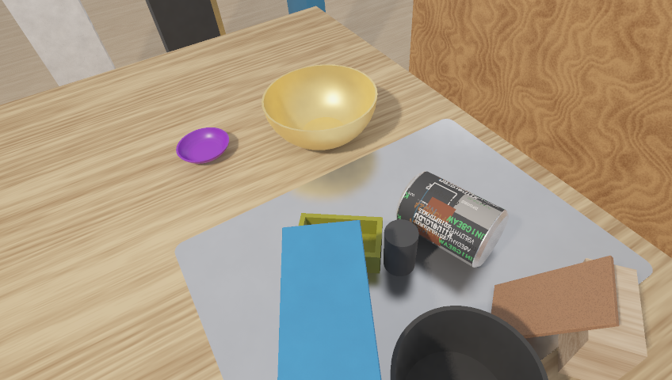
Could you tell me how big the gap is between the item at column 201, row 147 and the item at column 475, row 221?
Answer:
29.4 cm
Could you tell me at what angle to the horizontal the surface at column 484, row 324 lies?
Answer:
89°
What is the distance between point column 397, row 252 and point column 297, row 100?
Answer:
35.8 cm
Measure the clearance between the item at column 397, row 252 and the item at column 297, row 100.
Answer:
17.0 cm
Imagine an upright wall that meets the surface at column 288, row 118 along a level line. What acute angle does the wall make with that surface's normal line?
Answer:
45°
